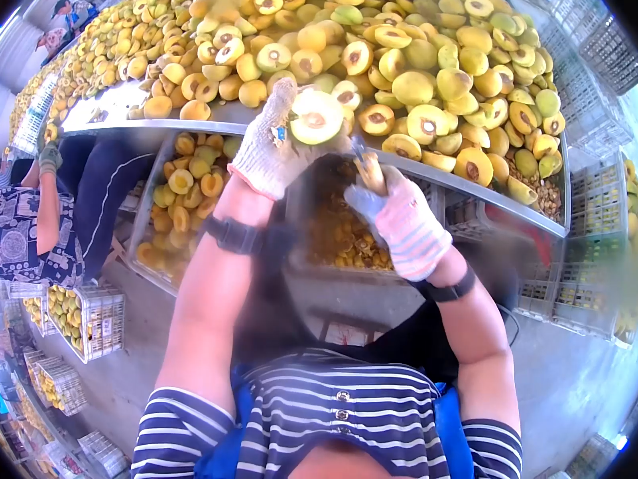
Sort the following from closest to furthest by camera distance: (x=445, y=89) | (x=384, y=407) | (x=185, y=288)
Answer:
(x=384, y=407) < (x=185, y=288) < (x=445, y=89)

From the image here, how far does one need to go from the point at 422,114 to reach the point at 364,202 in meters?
0.204

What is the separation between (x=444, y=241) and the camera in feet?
0.812

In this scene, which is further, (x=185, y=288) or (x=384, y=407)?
(x=185, y=288)

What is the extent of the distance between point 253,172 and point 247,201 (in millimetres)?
35

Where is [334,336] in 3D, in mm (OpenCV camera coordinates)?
(50, 304, 725)

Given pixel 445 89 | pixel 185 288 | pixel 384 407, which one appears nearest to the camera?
pixel 384 407

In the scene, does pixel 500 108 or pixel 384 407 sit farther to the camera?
pixel 500 108

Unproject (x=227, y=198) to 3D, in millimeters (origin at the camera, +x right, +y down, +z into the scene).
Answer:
(-107, -47, 270)

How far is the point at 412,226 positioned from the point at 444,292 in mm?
95

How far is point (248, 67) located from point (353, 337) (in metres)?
0.795

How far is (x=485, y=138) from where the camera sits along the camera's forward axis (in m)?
0.345

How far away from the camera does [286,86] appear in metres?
0.229

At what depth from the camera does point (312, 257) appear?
29.17 inches

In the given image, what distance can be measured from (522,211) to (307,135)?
396mm

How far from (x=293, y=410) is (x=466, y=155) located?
440 millimetres

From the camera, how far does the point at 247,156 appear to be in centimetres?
25.1

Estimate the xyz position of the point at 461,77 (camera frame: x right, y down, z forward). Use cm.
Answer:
(22.6, -25.1, 27.1)

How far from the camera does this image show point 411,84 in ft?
1.024

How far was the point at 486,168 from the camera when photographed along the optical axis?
1.084 feet

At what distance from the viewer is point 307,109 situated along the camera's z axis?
264mm

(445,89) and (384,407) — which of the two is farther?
(445,89)

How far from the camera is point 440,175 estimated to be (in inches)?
13.91
